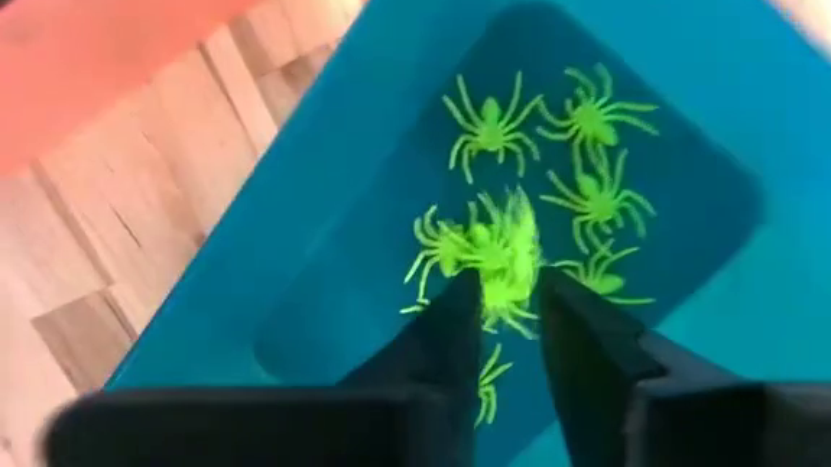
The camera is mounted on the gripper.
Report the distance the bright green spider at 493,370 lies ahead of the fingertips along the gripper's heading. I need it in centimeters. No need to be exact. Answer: 4 centimeters.
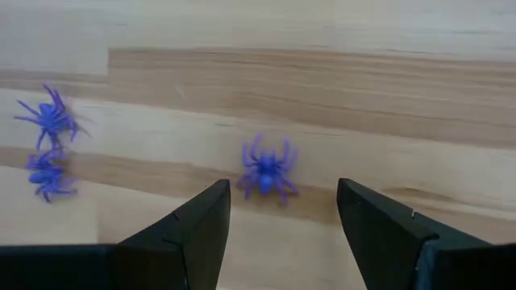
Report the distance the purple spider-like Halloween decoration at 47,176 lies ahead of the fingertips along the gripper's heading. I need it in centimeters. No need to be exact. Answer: 3 centimeters.
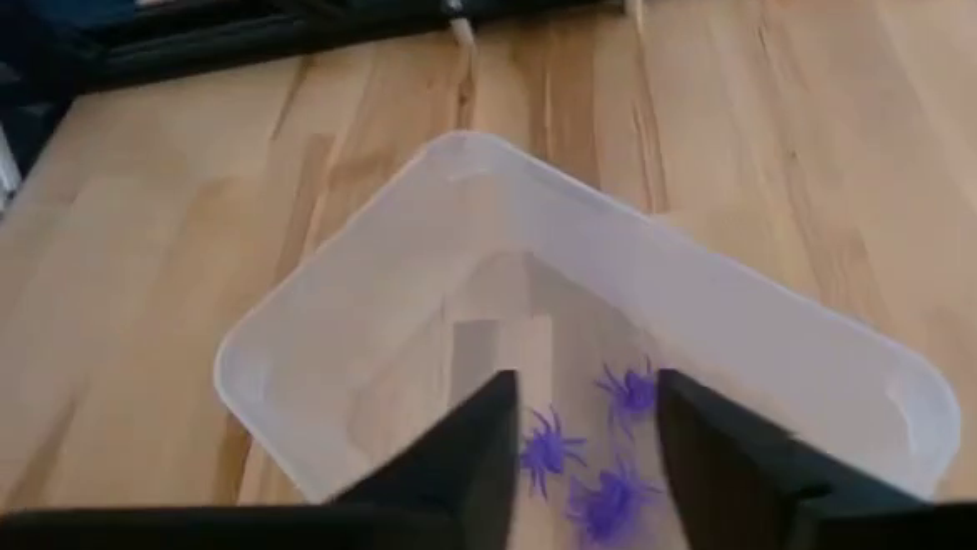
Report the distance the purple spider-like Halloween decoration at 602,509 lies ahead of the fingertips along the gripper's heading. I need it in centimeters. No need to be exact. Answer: 6 centimeters.
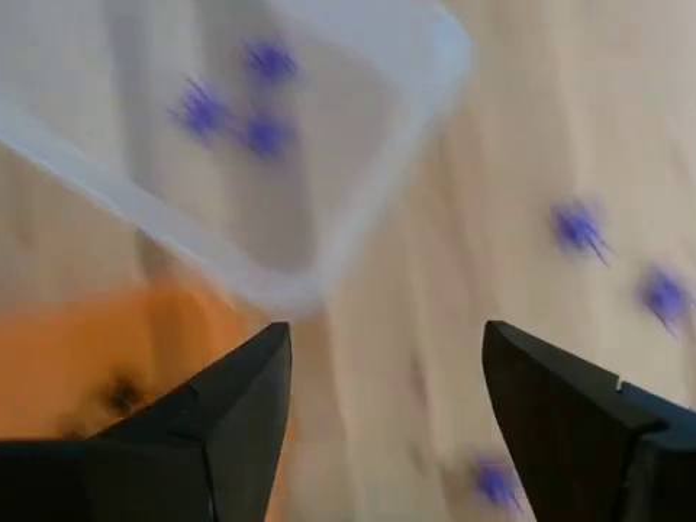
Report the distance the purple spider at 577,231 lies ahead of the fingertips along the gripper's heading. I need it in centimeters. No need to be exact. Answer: 13 centimeters.
